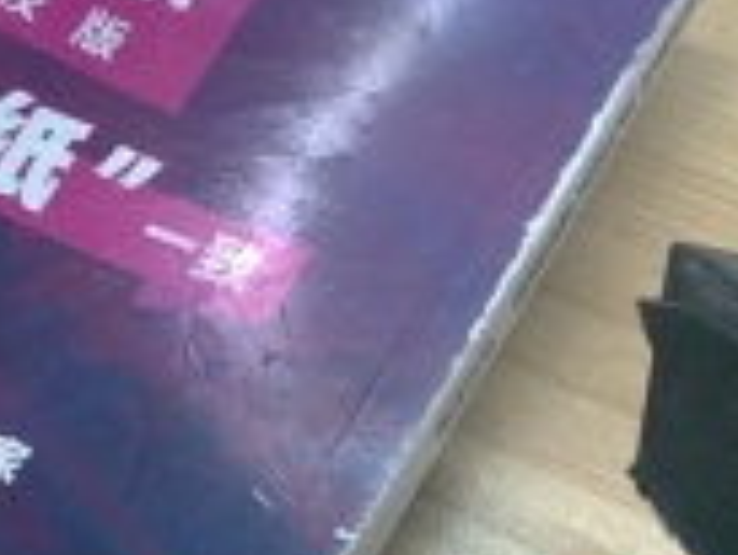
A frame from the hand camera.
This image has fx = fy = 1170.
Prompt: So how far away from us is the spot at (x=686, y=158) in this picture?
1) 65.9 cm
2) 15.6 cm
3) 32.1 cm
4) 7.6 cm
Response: 2)

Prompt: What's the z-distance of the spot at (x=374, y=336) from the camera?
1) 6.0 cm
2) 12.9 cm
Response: 2)

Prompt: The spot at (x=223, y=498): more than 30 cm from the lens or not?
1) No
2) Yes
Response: 1)

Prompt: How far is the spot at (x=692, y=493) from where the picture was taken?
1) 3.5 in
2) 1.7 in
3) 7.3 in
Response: 1)

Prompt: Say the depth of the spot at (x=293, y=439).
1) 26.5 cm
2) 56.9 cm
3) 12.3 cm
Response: 3)

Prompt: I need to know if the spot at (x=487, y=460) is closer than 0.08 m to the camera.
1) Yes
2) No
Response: 2)

